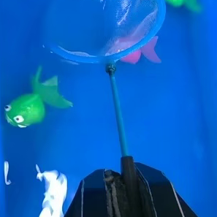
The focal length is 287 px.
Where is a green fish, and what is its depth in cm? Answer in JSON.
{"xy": [31, 108], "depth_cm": 15.6}
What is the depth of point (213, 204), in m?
0.200
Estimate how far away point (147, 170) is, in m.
0.082
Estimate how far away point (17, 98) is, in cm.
16.1
